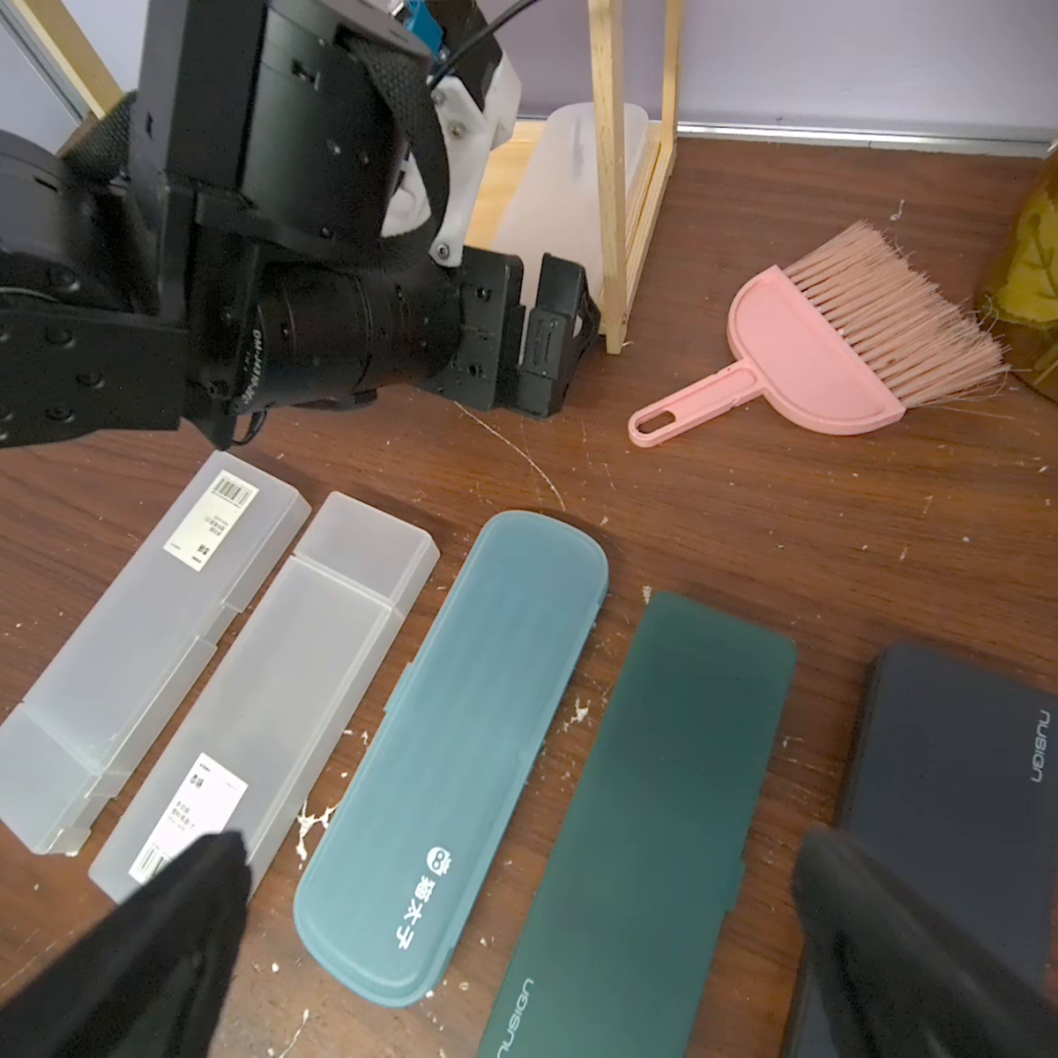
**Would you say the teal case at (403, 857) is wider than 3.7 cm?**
yes

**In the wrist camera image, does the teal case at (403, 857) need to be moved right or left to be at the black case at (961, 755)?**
right

